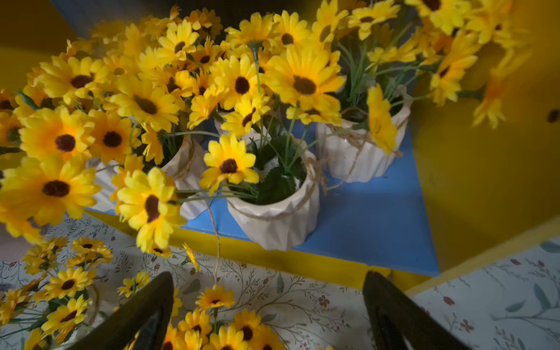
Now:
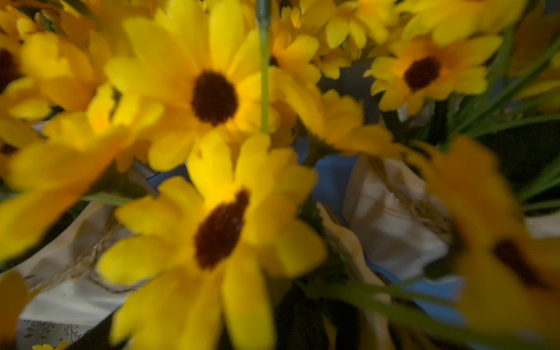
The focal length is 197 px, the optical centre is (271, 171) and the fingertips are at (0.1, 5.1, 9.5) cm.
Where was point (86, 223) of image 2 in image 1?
[182, 153]
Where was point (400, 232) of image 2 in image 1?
[335, 146]
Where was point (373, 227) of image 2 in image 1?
[325, 148]
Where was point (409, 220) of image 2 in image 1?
[336, 137]
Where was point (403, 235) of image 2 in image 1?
[337, 147]
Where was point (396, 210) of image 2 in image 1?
[331, 134]
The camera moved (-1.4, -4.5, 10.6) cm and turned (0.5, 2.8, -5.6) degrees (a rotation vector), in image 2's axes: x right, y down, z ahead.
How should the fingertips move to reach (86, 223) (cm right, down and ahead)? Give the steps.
Same point in image 1: (182, 153)
Lens distortion: small
With the camera's turn undone = (182, 153) rotated by (-0.5, -2.8, 5.6) degrees = (172, 145)
Disparity in x = 172 - 86 = 86 px
Pixels from centre = 172 - 271 = -99 px
Depth = (focal length * move right - pixels from centre * move ahead) / disparity = (197 * (-1.4) - (-99) * 10.6) / 86 = (-275.8 - (-1049.4)) / 86 = 773.6 / 86 = 9.0 cm
Right of the camera: about -8.5 cm
Down from the camera: about 2.2 cm
From the fingertips = (right, down, depth) - fingertips = (-8.5, 2.2, 9.0) - (0.1, 5.1, 9.5) = (-8.6, -2.9, -0.5) cm
Between the fingers? no
